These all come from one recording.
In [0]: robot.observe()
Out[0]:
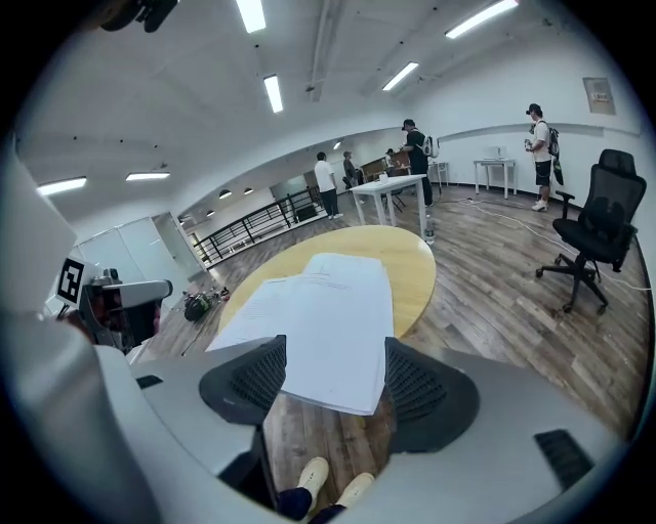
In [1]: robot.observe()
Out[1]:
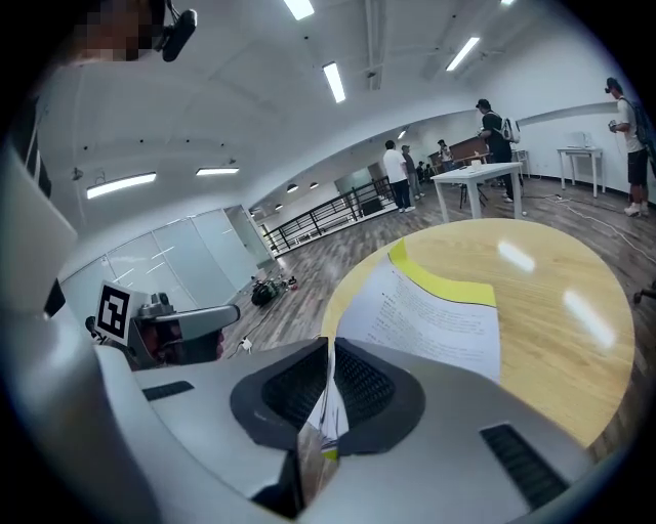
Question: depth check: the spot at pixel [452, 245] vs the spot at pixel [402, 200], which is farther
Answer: The spot at pixel [402, 200]

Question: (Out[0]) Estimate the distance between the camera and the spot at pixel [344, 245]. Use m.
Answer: 0.51 m

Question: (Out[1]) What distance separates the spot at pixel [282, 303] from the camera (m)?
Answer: 2.18 m

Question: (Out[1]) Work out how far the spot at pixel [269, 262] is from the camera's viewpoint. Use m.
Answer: 5.45 m

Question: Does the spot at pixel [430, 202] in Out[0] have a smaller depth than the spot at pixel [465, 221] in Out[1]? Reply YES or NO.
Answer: NO

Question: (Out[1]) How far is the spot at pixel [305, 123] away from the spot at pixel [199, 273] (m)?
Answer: 4.73 m

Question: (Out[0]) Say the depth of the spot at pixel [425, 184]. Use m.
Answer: 2.46 m

